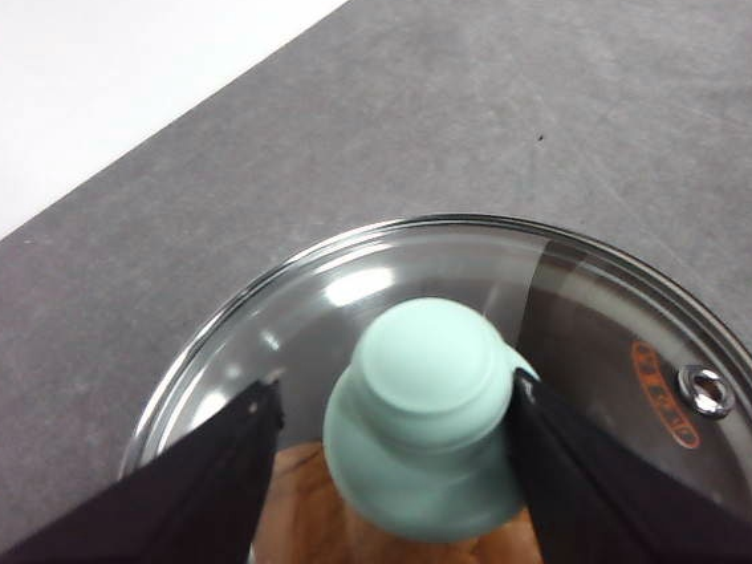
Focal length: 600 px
Q1. Suppose someone nudged the lid seen at (597, 327) closer to the gripper. In the camera's view, would it shift right or left?
(1) left
(2) right
A1. (1)

Q2. Which border of the frame, right or left, lies nearest the lid seen at (597, 327)?
(1) left
(2) right
A2. (2)

